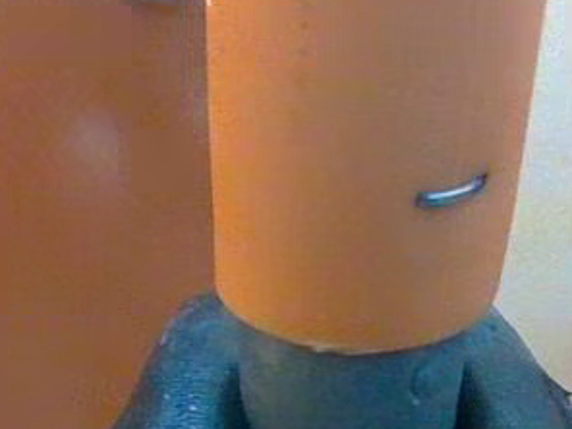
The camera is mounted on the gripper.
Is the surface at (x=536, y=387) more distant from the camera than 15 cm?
No
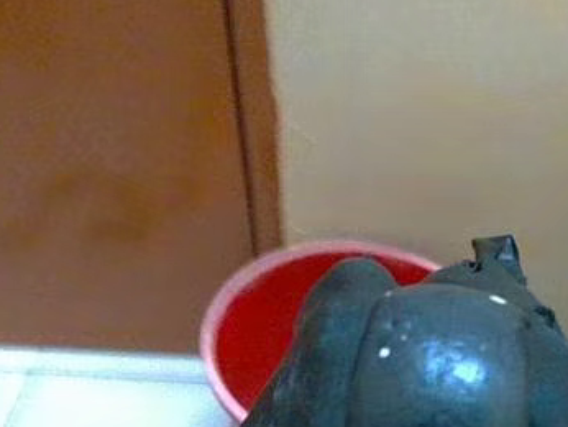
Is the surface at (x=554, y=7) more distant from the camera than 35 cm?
Yes
